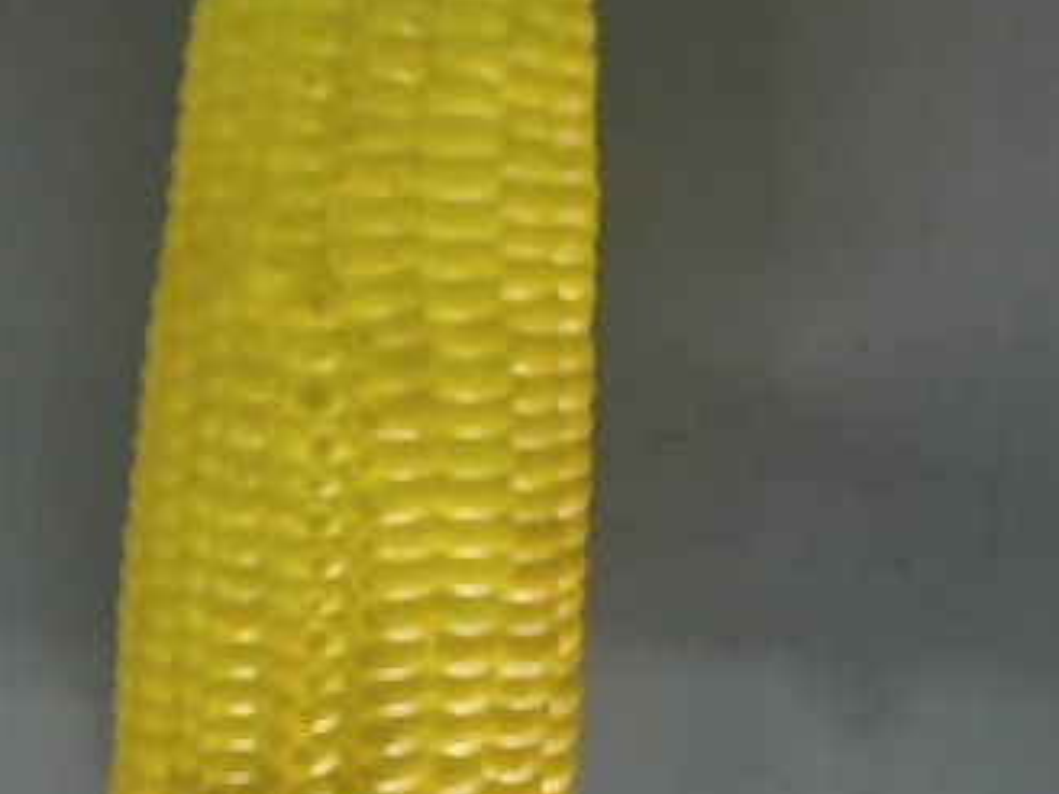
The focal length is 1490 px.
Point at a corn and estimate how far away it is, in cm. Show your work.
Position in the image: (350, 643)
Endpoints: (150, 343), (592, 366)
Size in the image = √((592 − 150)² + (366 − 343)²) = 443 px
Real size ≈ 4.5 cm
Distance from the camera = focal length × real size ÷ size in the image = 1490 × 4.5 ÷ 443 = 15.1 cm
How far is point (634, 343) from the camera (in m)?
0.180
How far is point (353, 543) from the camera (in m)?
0.140
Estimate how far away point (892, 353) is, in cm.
17.7
